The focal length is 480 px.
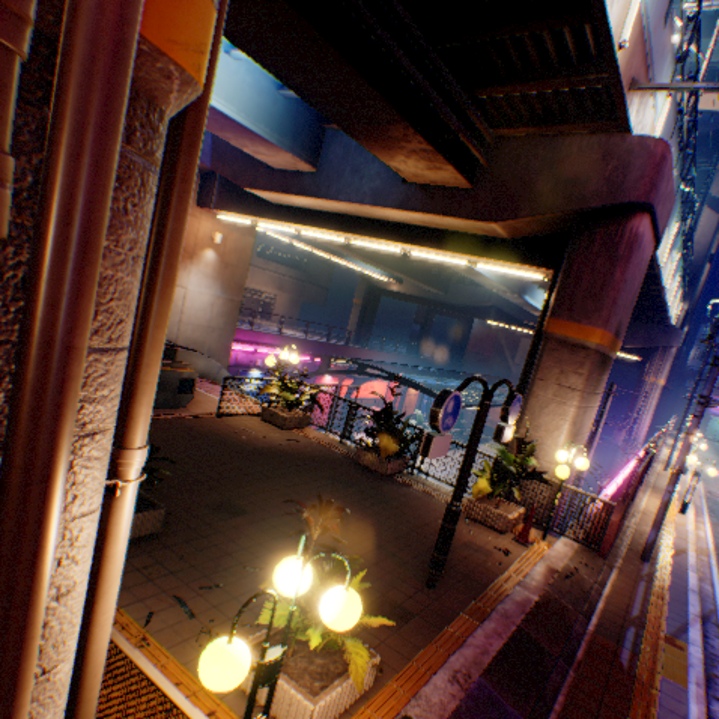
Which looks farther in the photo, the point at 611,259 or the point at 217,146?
the point at 217,146

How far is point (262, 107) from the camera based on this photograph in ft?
45.3

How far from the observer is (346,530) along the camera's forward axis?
855 centimetres

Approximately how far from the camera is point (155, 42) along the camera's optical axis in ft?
6.60

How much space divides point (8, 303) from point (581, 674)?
7.56m

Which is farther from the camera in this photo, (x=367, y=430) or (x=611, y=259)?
(x=367, y=430)

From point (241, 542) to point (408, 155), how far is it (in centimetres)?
930

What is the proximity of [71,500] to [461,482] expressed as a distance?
18.6 feet

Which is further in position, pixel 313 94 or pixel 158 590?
pixel 313 94

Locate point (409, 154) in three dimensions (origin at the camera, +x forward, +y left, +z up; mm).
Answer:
(11697, -1250, 4742)

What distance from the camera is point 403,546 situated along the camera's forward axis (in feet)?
27.5

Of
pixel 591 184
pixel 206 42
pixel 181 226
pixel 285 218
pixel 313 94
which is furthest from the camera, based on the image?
pixel 285 218

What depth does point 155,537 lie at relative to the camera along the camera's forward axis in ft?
23.0

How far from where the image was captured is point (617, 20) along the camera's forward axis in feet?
26.0

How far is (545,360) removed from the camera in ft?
38.6

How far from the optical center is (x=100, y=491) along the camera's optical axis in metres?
2.38

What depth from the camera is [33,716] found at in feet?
7.61

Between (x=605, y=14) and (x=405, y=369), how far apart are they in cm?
2647

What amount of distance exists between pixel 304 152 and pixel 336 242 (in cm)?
1867

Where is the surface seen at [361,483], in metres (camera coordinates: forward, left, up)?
(11.14, -0.09, -2.95)

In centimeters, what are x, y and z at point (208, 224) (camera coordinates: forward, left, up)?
(2219, 637, 567)

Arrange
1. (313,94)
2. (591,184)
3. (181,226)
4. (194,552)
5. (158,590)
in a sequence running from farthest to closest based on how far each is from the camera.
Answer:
(591,184) > (313,94) > (194,552) > (158,590) > (181,226)

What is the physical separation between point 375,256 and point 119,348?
36184 mm
